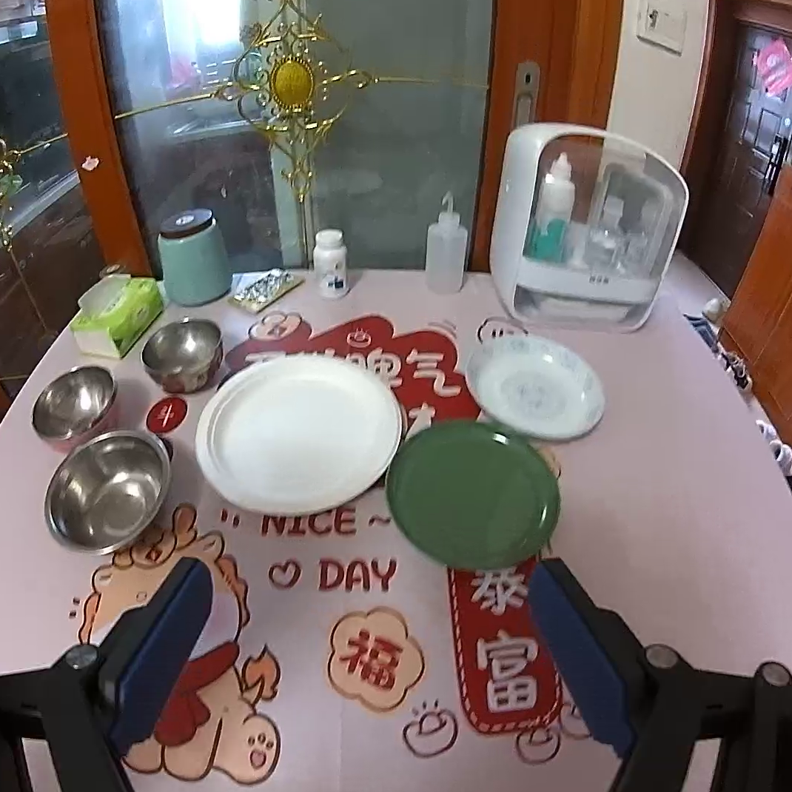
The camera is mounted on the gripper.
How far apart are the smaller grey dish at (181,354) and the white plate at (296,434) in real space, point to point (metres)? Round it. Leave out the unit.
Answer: 0.20
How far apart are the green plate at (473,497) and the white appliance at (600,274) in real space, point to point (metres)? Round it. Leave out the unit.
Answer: 0.37
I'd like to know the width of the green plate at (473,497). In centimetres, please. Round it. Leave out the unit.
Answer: 18
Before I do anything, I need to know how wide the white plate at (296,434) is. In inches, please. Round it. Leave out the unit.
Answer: 9
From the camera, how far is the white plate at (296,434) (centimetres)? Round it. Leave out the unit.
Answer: 50
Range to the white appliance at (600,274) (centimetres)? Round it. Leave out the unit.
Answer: 54
